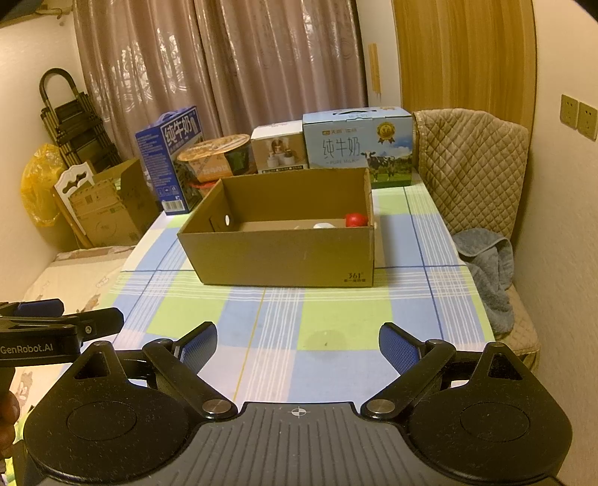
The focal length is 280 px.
Quick check: how far is the quilted chair at (471, 165) from the grey towel at (486, 262) in cm? Leave out the unit.
=> 30.3
distance camera the quilted chair at (471, 165)
Report lengths in cm. Leave out the unit.
=> 69.9
What's the camera's distance to the surface at (376, 180) in cm? Leave out the unit.
=> 69.3
